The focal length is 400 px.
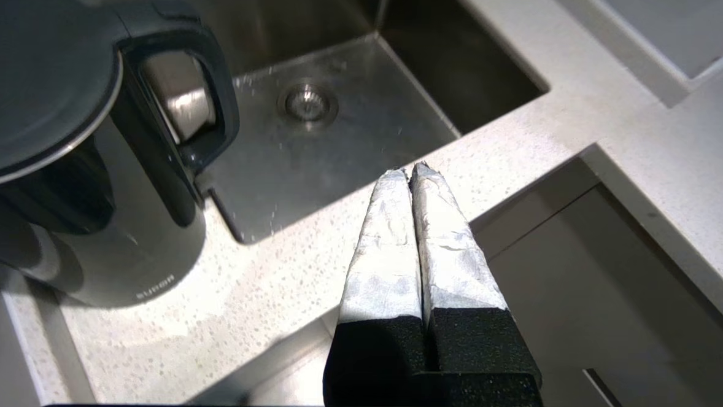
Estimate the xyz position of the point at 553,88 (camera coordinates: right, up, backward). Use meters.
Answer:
(0.292, 0.174, -0.591)

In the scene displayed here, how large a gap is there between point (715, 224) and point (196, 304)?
655 millimetres

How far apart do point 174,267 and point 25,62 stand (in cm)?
20.5

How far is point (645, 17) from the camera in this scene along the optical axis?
0.578m

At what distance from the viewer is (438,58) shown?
73.5cm

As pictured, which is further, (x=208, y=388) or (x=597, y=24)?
(x=597, y=24)

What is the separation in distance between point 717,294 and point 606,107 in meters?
0.297

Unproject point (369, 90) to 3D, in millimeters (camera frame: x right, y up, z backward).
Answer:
(16, 229, -809)

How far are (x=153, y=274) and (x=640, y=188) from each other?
595 millimetres

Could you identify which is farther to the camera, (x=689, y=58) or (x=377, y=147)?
(x=377, y=147)

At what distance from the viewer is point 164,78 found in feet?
1.815

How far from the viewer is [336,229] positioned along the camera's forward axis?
436 mm

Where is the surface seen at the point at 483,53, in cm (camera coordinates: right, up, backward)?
(20.2, 24.8, -65.0)

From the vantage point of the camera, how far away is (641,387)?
2.451 feet

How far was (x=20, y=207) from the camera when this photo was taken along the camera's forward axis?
0.198m

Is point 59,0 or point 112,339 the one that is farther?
point 112,339

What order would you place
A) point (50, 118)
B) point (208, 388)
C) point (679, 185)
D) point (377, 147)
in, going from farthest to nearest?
1. point (377, 147)
2. point (679, 185)
3. point (208, 388)
4. point (50, 118)

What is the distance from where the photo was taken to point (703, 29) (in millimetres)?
581

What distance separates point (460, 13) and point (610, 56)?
0.255m

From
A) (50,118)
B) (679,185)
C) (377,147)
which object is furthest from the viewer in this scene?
(377,147)

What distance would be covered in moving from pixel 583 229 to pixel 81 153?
26.58 inches

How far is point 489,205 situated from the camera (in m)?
0.484

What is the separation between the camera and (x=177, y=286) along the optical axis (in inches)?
15.14
